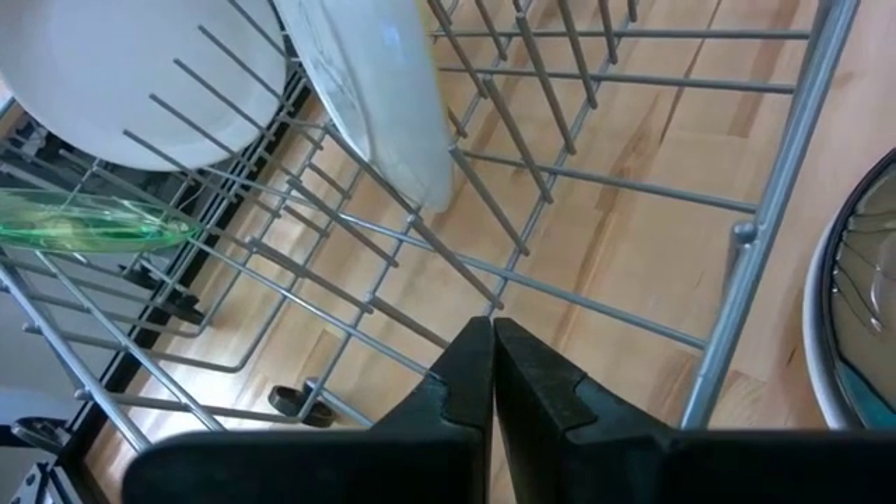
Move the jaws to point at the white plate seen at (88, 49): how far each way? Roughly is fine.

0.29 m left / 0.09 m up

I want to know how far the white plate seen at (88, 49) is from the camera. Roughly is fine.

0.34 m

